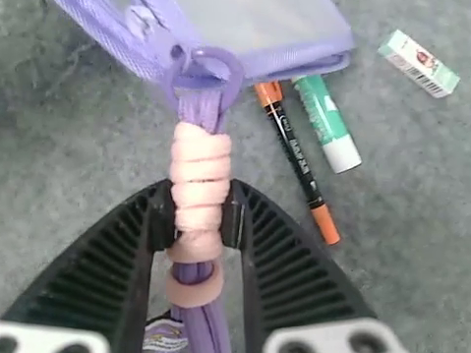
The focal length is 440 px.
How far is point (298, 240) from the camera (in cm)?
10.1
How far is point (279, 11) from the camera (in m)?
0.303
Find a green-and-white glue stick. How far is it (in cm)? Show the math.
Pixel: (337, 146)
Opposite edges: (314, 127), (340, 115)
Span in pixels = sqrt((340 - 314)**2 + (127 - 115)**2) = 29 px
Physical span ~ 1.9 cm
Distance = focal length * physical span / span in pixels = 440 * 1.9 / 29 = 28.8 cm
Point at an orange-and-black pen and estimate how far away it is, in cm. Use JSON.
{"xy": [270, 92], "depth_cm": 29.7}
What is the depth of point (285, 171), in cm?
29.6
